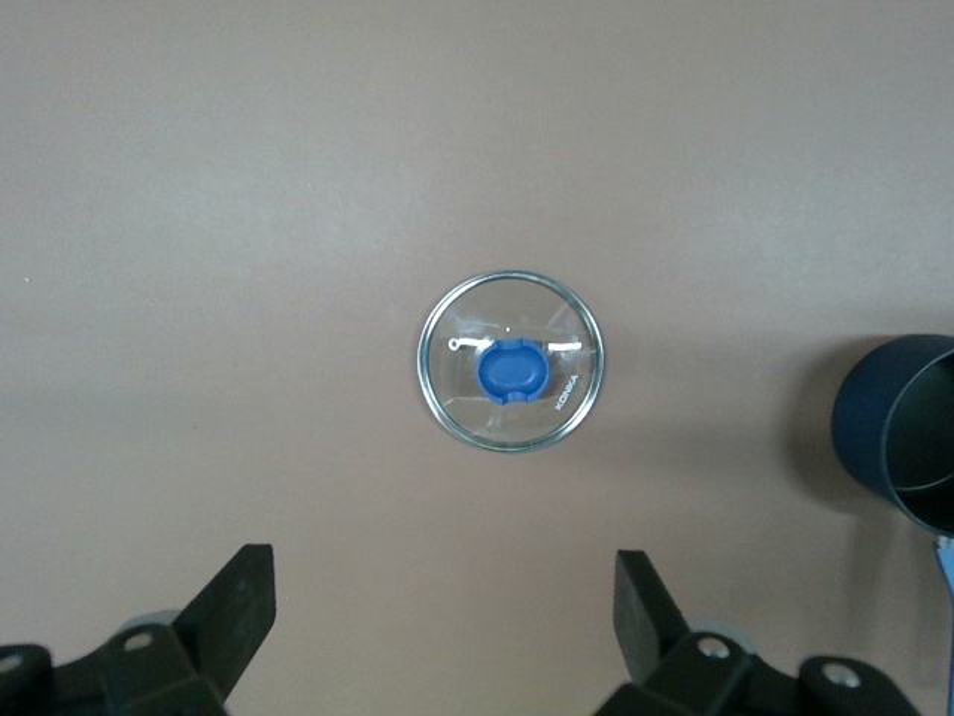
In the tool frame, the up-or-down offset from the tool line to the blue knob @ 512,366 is 3.2 cm up.
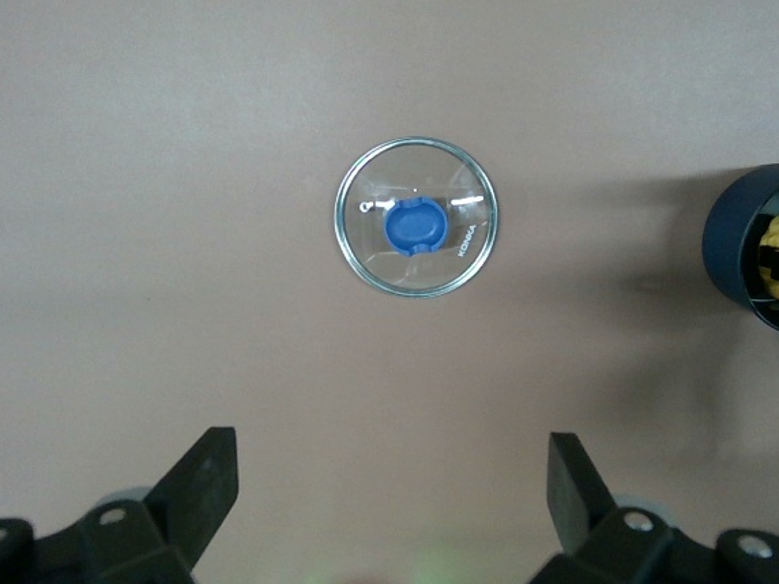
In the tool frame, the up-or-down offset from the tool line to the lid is 8.6 cm up.
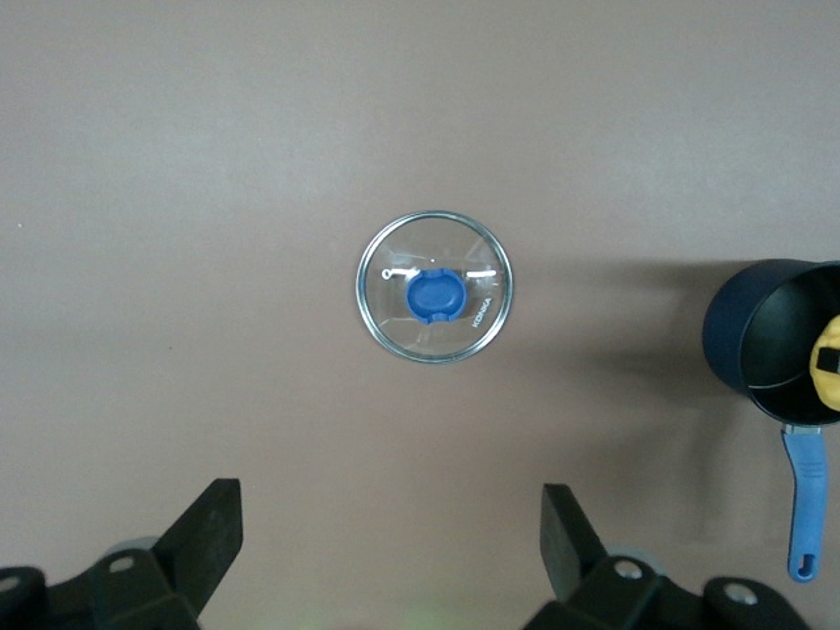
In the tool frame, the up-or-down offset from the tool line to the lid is 7.0 cm up.
